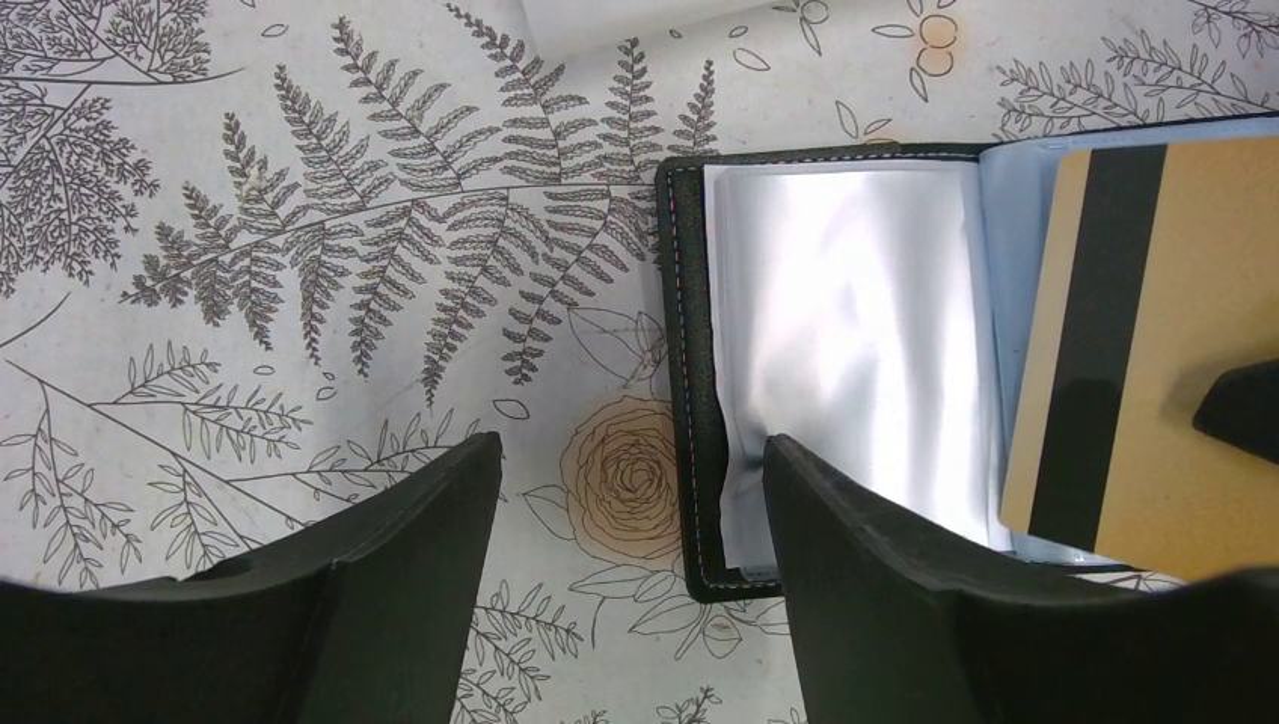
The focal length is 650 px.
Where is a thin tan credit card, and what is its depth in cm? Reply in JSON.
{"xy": [1130, 489], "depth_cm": 12.9}
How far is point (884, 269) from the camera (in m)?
0.15
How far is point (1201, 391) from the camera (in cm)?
12.3
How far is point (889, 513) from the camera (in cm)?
9.7
